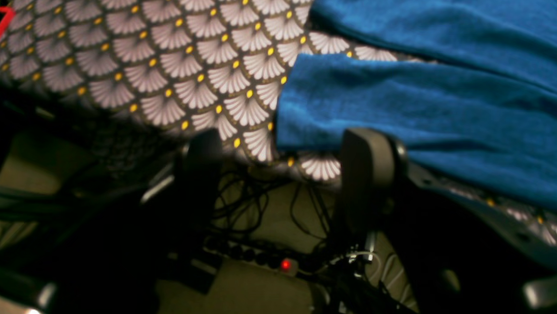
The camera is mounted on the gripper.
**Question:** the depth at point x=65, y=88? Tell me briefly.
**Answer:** Close to 17.7 cm.

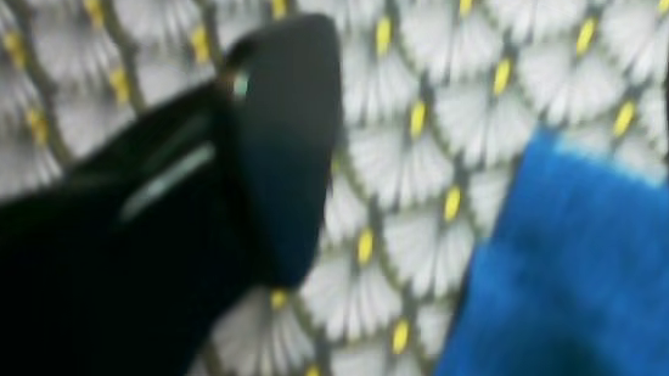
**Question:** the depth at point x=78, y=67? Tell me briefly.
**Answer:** Close to 24.0 cm.

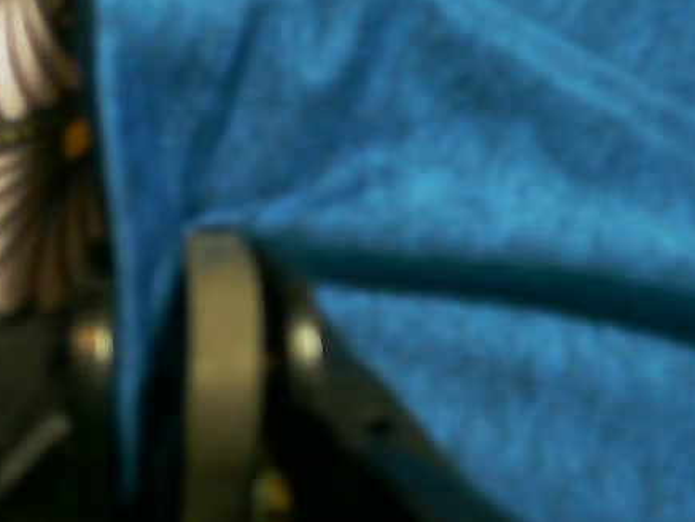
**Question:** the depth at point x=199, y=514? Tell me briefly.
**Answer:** Close to 9.6 cm.

